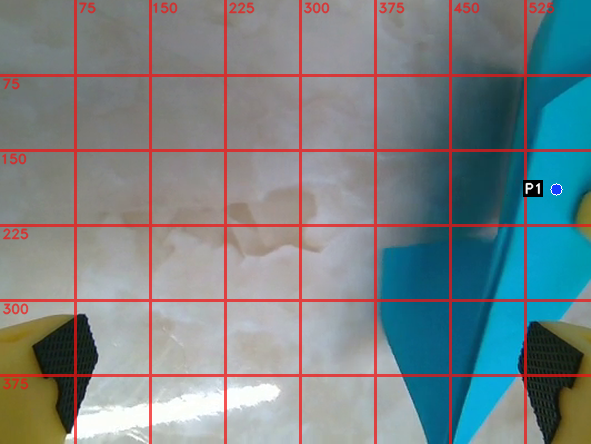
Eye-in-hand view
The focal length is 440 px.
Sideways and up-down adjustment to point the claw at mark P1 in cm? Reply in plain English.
8.9 cm to the right and 0.1 cm up in the gripper's frame.
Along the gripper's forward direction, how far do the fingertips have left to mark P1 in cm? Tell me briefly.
7.0 cm from the fingertips.
